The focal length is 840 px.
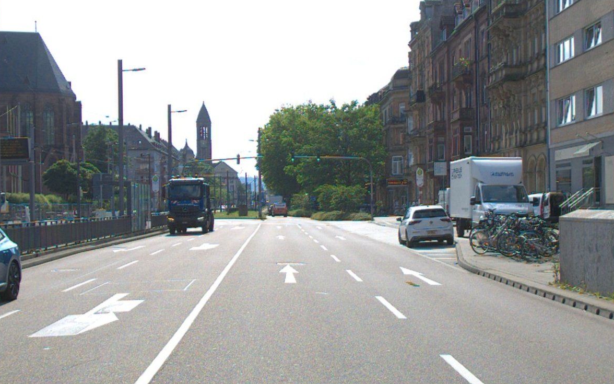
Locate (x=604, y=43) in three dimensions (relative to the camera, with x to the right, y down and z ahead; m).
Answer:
(14.84, -7.05, 42.42)

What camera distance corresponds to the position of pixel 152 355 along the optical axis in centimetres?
913

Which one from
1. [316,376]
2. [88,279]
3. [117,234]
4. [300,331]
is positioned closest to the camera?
[316,376]

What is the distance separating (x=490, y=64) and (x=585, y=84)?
65.6ft

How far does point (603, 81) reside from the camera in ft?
140

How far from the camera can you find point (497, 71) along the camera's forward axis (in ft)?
189

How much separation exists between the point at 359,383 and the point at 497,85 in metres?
52.2

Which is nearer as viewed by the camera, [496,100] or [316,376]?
[316,376]

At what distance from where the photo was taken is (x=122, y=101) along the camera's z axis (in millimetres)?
45148

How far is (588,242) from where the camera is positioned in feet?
48.4

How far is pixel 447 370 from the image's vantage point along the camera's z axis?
8.28 metres

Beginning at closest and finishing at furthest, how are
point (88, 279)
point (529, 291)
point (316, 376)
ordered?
point (316, 376), point (529, 291), point (88, 279)

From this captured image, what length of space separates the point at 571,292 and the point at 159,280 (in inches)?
349

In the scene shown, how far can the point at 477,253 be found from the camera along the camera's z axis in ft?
85.4

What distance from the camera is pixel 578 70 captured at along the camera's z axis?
45912 mm

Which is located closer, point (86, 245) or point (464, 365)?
point (464, 365)

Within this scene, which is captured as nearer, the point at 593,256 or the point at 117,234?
the point at 593,256

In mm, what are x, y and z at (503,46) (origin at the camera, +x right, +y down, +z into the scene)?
(13733, -9681, 59493)

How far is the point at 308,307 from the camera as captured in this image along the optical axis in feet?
44.0

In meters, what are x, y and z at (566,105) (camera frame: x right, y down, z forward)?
(14.85, -4.69, 48.55)

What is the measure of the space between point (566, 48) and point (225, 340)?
42850mm

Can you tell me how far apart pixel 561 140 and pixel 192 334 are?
1653 inches

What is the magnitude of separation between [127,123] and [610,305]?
35.6 metres
